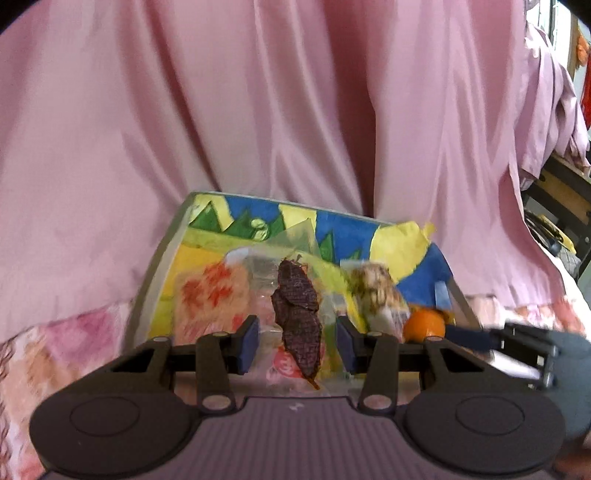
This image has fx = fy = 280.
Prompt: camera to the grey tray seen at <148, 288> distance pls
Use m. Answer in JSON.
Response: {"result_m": 0.228}

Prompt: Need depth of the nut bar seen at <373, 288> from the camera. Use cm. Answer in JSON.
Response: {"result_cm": 28.7}

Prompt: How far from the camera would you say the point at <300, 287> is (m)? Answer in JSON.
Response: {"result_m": 0.159}

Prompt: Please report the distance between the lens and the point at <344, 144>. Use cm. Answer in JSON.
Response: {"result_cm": 36.1}

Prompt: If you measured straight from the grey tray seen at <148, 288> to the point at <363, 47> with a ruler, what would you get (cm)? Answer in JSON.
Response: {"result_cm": 36.6}

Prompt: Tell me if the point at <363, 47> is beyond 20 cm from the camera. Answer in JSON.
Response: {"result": true}

